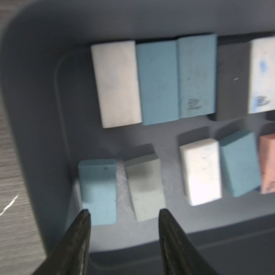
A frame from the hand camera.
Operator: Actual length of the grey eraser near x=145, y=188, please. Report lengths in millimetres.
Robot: That's around 46 millimetres.
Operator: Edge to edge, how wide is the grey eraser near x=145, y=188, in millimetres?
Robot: My estimate is 24 millimetres.
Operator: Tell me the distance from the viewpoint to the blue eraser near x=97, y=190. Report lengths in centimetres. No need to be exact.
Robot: Depth: 11 centimetres.
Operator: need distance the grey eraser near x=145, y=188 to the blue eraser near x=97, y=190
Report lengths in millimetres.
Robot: Straight line: 35 millimetres.
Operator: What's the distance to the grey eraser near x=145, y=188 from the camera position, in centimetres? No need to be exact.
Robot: Maybe 11 centimetres.
